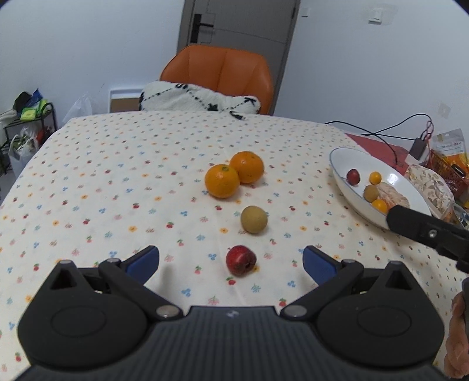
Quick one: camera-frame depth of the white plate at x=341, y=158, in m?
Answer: roughly 0.341 metres
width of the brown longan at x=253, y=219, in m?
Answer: roughly 0.027 metres
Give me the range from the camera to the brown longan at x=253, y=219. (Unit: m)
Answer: roughly 0.206 metres
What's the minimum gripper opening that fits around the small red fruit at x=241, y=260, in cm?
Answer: roughly 2.4 centimetres
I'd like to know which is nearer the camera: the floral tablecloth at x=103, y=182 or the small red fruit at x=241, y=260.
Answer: the small red fruit
